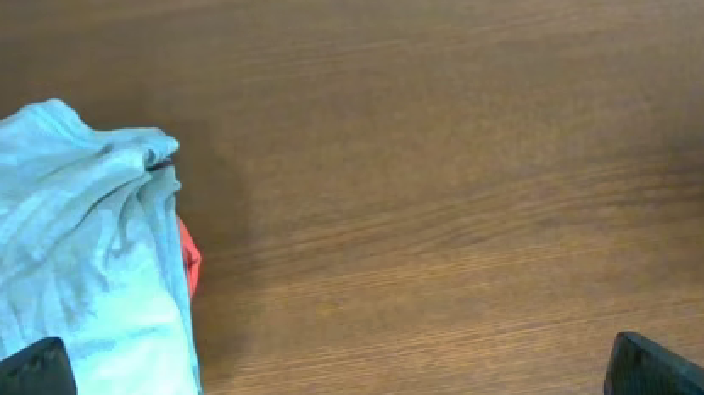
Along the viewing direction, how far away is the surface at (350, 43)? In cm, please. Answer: The surface at (350, 43) sits about 46.9 cm away.
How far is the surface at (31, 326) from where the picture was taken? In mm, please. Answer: It's about 290 mm away.
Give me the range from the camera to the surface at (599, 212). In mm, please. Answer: 388 mm, roughly.
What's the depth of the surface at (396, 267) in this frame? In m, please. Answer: It's 0.380 m away.
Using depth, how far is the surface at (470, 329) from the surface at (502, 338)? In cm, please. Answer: ~2.1 cm
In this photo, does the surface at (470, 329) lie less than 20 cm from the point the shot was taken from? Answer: No.
